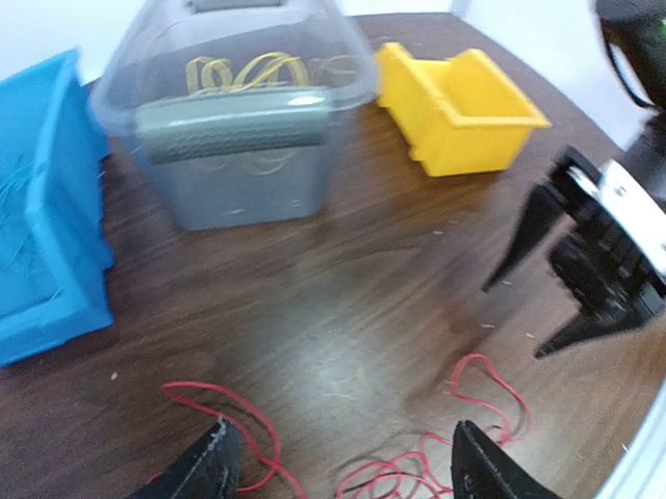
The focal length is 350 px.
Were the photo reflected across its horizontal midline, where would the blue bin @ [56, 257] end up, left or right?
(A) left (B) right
(A) left
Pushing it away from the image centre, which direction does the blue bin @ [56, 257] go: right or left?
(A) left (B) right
(A) left
